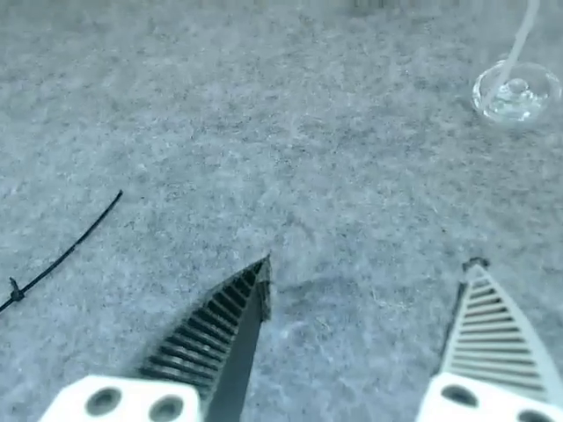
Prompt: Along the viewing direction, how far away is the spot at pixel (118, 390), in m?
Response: Roughly 0.075 meters from the viewpoint.

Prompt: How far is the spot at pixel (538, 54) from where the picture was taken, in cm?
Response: I'd say 19.2 centimeters.

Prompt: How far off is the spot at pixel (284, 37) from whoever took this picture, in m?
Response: About 0.242 meters from the camera.

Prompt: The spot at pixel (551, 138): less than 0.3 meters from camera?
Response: yes

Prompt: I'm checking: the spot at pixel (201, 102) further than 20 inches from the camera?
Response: no

